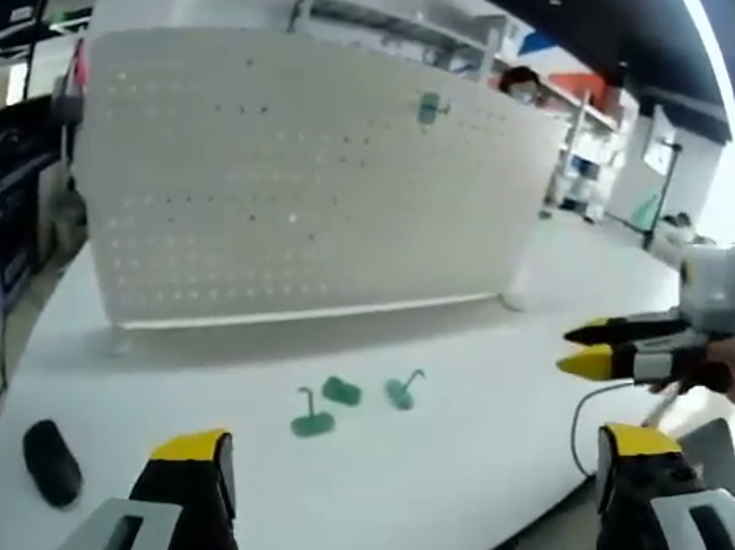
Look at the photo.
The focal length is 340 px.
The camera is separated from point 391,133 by 0.396 meters.
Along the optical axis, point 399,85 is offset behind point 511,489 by 0.092 meters.
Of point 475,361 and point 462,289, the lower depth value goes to point 475,361.
